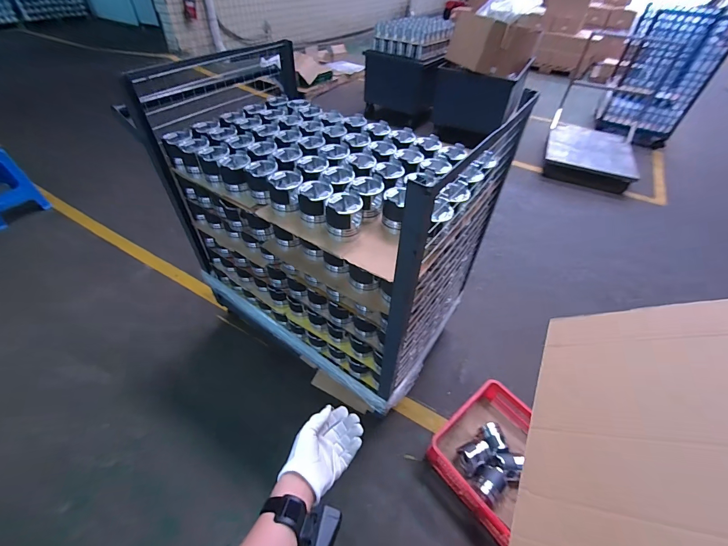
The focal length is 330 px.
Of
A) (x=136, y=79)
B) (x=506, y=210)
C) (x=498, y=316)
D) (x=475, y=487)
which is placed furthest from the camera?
(x=506, y=210)

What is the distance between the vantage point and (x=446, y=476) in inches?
49.39

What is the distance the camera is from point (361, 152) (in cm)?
109.0

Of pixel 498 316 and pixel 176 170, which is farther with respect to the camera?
pixel 498 316

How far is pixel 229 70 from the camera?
1285mm

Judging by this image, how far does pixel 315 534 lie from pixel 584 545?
349 millimetres

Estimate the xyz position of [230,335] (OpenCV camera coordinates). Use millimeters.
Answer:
(-728, 342, 1814)

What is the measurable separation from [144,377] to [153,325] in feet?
0.977

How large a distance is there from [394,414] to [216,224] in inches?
41.90

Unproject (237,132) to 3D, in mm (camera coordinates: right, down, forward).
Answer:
(-451, -501, 1183)

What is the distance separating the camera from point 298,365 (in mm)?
1685

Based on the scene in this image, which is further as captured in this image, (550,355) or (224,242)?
(224,242)

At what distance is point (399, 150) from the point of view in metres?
1.109

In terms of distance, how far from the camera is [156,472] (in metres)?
1.352

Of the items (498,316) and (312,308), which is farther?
(498,316)

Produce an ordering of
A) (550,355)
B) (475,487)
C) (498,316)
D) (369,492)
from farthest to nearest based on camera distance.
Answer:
(498,316)
(369,492)
(475,487)
(550,355)

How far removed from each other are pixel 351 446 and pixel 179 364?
146.2cm

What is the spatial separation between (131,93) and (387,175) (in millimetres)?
819

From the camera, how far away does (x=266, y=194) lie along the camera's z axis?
1039mm

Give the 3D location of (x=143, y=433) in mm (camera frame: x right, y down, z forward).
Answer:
(-952, 695, 1436)

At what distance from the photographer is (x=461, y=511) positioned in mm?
1219

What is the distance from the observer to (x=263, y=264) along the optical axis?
47.76 inches

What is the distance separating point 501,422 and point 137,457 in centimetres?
151.6
